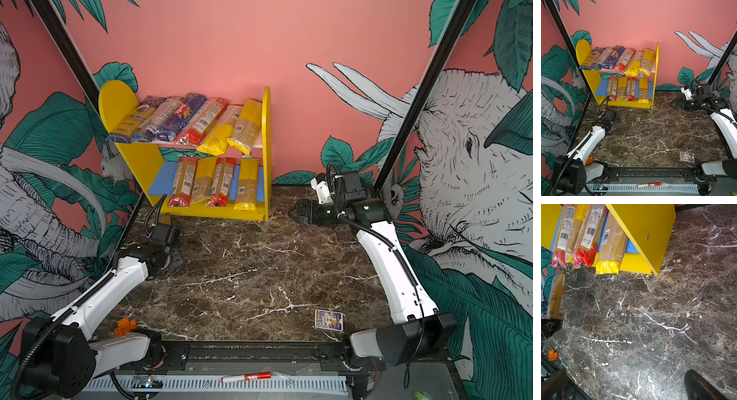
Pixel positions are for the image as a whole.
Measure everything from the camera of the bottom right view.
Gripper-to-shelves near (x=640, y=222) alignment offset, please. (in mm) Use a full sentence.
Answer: In the plane at right angles to the fingers, the tool must move to align with the shelves near (x=640, y=222) by 32 millimeters to the right and 126 millimeters up.
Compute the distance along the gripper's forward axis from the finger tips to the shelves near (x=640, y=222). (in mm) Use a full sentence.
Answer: Measured along the approach axis, the fingertips are short of the shelves near (x=640, y=222) by 242 millimeters.
